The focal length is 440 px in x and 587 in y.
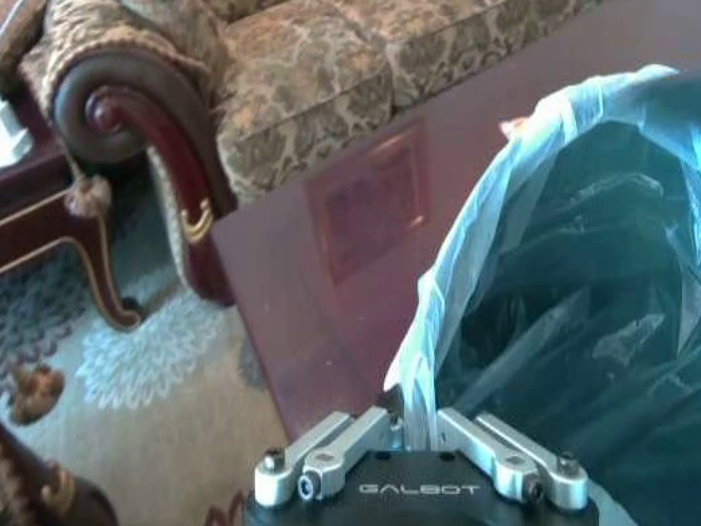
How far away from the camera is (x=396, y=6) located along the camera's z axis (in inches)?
55.31

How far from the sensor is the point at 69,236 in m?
1.231

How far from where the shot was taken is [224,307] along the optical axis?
140.7 cm

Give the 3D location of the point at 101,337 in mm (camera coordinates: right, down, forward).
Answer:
(-782, 175, 1438)

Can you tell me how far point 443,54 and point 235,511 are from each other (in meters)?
1.132

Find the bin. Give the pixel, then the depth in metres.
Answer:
[618, 333], 0.263 metres

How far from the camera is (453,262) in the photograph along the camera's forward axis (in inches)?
7.85

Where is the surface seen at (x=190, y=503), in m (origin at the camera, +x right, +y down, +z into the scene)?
(-0.388, 0.439, 1.096)

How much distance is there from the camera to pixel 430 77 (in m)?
1.363

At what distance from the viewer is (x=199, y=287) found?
4.441ft

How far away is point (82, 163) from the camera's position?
3.670ft

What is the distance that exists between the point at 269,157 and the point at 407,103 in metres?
0.461

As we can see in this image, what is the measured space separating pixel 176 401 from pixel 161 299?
1.051 feet

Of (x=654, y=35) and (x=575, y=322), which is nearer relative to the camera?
(x=575, y=322)

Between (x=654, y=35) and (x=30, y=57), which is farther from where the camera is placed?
(x=30, y=57)

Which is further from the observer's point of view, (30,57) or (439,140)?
(30,57)

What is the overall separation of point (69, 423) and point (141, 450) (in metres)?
0.254

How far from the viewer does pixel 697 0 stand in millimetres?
1025
